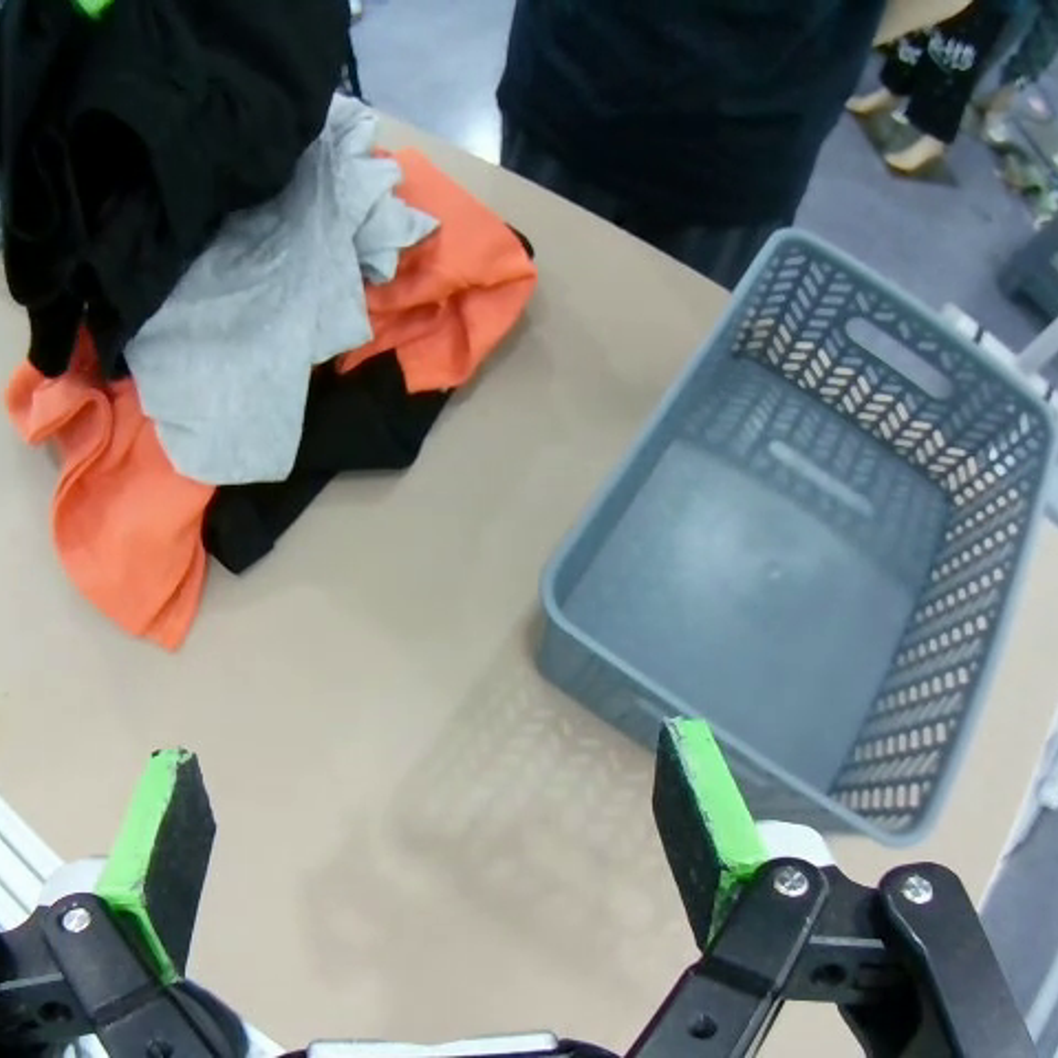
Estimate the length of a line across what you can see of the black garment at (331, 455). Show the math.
Physical span ≈ 15.9 cm
Edge pixels: (235, 571), (400, 374)
Span in pixels = √((400 - 235)² + (571 - 374)²) = 257 px
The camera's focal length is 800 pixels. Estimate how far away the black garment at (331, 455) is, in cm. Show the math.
Distance = focal length × physical span / span in pixels = 800 × 15.9 / 257 = 49.5 cm
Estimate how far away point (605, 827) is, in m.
0.433
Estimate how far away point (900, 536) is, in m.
0.505
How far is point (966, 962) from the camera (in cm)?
7.3
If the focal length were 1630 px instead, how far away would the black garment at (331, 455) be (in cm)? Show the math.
Distance = focal length × physical span / span in pixels = 1630 × 15.9 / 257 = 100.8 cm
